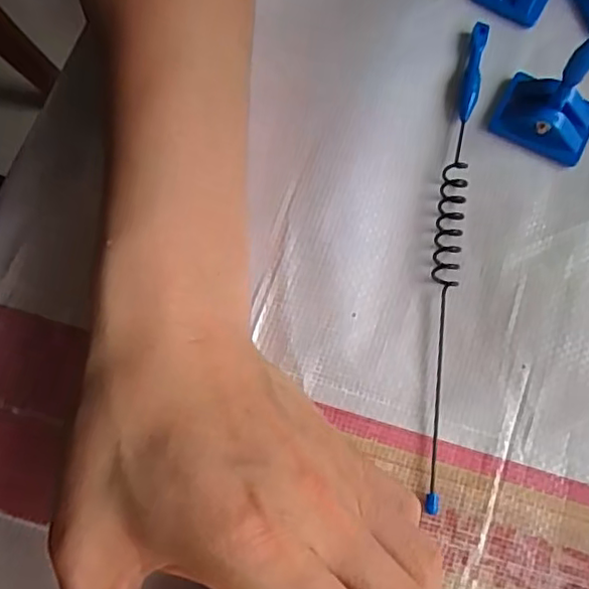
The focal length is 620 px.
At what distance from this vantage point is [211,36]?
0.751 ft

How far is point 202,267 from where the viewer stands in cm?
20.9

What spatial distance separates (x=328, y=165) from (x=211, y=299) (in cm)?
10.8

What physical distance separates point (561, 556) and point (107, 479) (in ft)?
0.558

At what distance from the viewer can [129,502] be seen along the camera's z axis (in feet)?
0.587

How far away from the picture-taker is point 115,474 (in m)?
0.183

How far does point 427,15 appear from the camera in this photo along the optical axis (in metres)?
0.305

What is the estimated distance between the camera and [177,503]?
0.566 ft

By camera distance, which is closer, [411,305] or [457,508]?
[457,508]

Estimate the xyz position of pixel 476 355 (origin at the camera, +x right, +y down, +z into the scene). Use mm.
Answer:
(79, 26, 257)

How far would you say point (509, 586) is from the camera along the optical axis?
0.228m

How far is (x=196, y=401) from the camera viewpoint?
190 mm

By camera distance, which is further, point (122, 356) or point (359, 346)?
point (359, 346)

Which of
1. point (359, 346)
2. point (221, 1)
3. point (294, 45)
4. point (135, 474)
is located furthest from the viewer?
point (294, 45)

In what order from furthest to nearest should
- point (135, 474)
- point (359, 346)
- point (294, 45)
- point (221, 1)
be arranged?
point (294, 45) → point (359, 346) → point (221, 1) → point (135, 474)

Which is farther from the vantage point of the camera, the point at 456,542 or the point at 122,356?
the point at 456,542

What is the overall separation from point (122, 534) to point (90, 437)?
0.096 feet

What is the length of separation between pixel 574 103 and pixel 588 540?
19.3cm

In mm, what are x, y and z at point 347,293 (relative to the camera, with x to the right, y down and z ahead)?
(24, 0, 265)

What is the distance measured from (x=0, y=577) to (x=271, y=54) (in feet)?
0.799

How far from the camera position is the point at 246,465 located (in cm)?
17.9

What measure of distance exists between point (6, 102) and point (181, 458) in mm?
1305

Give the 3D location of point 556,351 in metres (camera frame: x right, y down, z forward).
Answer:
(0.113, 0.025, 0.254)
